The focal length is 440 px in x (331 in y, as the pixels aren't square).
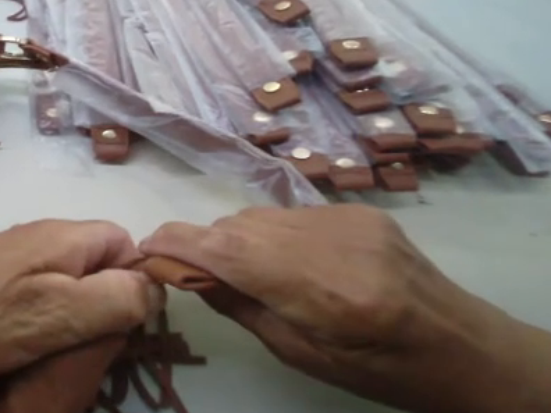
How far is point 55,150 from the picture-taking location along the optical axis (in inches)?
10.37

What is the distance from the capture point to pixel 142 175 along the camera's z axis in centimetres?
28.7

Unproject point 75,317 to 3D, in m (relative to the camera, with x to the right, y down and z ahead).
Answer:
(-0.057, 0.047, 0.137)

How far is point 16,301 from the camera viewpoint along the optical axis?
12.8 centimetres

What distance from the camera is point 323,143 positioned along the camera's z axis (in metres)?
0.306

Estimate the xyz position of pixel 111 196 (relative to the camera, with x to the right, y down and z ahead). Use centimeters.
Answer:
(-9.6, -0.3, 27.8)

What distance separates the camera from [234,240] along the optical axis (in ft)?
0.547

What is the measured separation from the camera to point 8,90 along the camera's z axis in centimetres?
27.4

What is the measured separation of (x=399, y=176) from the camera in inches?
12.99

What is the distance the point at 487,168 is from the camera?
414mm

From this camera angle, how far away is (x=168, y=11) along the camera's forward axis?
0.318m
